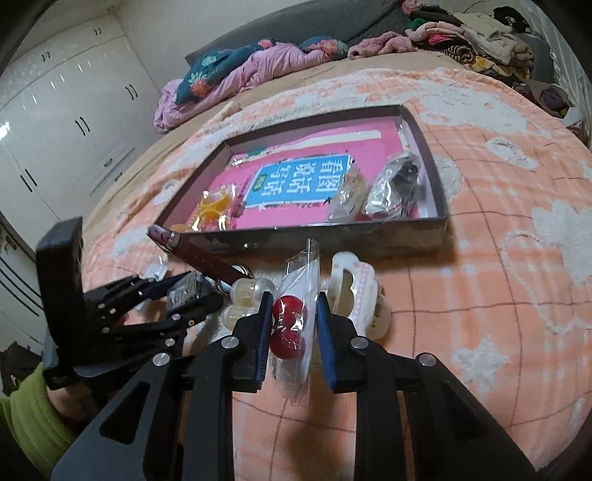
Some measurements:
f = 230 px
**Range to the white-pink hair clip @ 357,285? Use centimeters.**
about 13.8 cm

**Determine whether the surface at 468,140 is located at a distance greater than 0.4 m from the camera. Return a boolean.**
false

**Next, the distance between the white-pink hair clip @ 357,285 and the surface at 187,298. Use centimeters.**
about 14.2 cm

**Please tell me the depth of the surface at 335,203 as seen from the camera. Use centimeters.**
about 16.8 cm

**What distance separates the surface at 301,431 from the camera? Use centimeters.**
about 10.7 cm

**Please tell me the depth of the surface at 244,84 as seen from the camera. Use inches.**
about 48.4 in

